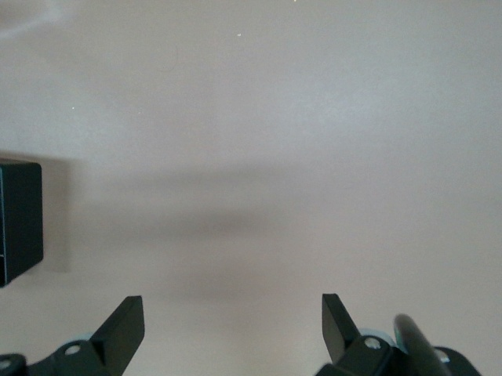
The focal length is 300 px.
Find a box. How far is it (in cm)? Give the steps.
Pixel: (20, 219)
Edges: (21, 160), (21, 274)
Apparent size = 274 − 160 = 114 px
Physical size ≈ 22.5 cm
Distance from the camera = focal length × physical size / apparent size = 300 × 22.5 / 114 = 59.2 cm
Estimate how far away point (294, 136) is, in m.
0.568
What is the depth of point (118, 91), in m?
0.588
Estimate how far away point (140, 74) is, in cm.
57.8
